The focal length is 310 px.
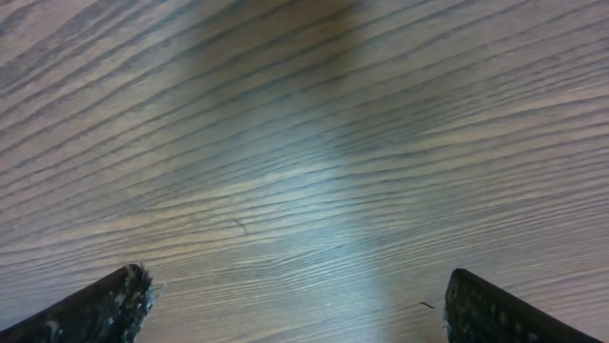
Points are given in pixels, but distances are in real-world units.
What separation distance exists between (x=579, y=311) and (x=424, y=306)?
0.470ft

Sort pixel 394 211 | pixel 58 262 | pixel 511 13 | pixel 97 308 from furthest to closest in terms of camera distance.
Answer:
1. pixel 58 262
2. pixel 394 211
3. pixel 511 13
4. pixel 97 308

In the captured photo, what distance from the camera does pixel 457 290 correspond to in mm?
90

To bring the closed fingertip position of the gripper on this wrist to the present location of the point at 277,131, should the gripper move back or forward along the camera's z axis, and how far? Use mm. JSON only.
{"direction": "forward", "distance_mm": 78}

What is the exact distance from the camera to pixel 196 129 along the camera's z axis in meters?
0.172

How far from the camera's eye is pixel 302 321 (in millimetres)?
278

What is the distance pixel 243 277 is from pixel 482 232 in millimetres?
182

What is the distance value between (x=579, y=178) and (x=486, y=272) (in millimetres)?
95

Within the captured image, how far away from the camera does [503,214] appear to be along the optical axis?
0.211 metres

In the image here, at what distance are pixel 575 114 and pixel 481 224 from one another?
86 mm

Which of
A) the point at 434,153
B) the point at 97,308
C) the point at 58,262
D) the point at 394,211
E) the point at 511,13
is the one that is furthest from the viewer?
the point at 58,262

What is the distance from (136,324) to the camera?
8.6 centimetres

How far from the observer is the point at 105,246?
22.1 centimetres

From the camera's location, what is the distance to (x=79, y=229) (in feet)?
0.696

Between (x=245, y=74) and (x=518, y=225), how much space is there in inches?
8.29

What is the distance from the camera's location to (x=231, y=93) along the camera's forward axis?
16.1cm

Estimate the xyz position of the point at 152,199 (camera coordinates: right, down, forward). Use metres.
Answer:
(-0.096, 0.019, 0.199)

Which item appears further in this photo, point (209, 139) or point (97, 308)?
point (209, 139)

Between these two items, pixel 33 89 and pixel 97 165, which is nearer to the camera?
pixel 33 89

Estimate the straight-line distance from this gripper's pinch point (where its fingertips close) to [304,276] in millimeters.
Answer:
157

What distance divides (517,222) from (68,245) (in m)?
0.320

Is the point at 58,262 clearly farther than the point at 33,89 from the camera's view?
Yes

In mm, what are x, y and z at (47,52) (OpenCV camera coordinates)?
(-123, -57, 148)

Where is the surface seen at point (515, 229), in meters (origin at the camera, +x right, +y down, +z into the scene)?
(0.153, 0.042, 0.219)

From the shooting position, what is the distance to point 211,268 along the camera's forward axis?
0.237 meters

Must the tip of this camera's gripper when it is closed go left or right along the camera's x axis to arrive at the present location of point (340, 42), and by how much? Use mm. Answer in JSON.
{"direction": "right", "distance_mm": 19}

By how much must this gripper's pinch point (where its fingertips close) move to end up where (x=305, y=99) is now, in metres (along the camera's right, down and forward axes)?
(0.002, -0.072, 0.069)
